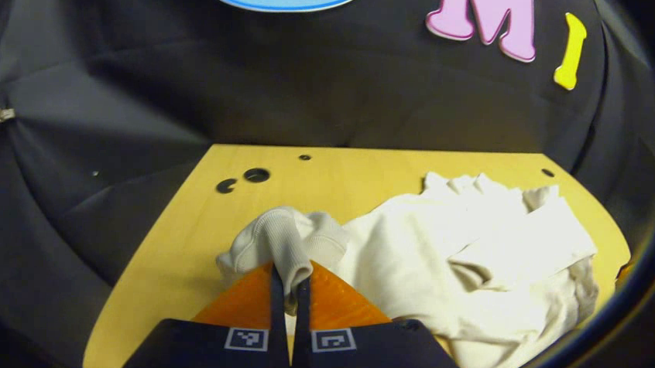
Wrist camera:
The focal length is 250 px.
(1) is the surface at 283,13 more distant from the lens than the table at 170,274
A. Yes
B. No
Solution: A.
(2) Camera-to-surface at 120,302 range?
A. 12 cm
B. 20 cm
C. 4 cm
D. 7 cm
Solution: B.
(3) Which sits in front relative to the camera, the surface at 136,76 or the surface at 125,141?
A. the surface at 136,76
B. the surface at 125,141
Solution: A.
